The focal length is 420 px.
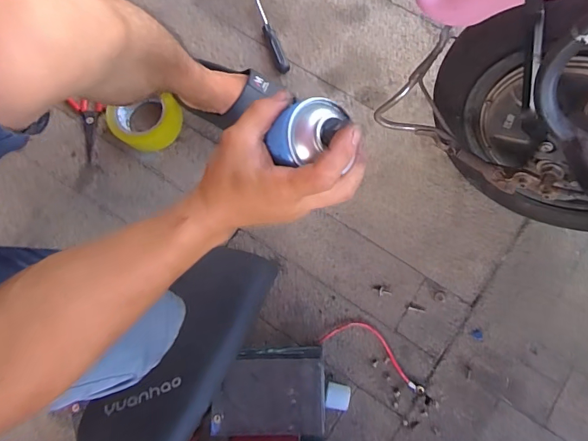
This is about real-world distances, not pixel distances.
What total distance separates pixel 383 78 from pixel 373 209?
23.7 cm

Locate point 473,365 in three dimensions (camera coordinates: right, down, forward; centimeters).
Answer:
(26.8, 21.4, 61.8)

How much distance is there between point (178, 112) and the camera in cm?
72.0

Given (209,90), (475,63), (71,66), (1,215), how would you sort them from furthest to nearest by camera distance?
1. (1,215)
2. (209,90)
3. (475,63)
4. (71,66)

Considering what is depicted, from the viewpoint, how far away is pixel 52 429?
0.667 meters

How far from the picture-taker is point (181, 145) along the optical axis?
73.6 cm

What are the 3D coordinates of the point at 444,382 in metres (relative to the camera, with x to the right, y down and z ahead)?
(0.225, 0.240, 0.622)

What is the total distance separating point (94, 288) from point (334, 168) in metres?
0.198

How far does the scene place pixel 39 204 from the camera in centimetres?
73.7

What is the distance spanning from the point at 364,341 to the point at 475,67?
417 millimetres

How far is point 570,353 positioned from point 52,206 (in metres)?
0.856

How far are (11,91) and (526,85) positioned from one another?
0.485m

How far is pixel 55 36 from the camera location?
1.013 feet

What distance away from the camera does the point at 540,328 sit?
2.063 ft

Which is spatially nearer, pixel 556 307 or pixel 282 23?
pixel 556 307

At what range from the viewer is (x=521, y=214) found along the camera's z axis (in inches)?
25.12

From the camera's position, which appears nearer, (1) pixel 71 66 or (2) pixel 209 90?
(1) pixel 71 66

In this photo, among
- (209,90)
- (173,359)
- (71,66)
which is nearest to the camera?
(71,66)

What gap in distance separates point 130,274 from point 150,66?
0.244 m

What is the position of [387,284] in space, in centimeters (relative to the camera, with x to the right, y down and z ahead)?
(14.7, 10.0, 65.8)

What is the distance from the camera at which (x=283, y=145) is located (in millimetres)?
318

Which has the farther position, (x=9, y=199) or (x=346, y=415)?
(x=9, y=199)

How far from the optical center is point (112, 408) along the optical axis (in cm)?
52.3
